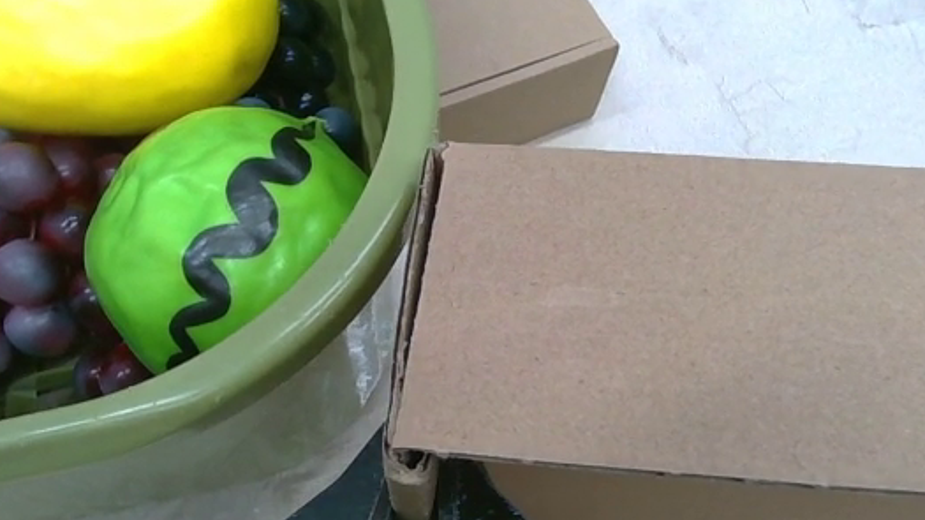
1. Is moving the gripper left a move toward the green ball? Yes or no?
yes
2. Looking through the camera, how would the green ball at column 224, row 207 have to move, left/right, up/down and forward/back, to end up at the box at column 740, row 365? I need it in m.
right: 0.098 m, then down: 0.034 m, then back: 0.062 m
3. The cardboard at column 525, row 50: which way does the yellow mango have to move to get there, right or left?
right
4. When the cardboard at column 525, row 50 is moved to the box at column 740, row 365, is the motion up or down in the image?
down
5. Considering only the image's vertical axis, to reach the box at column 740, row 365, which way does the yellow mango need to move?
down
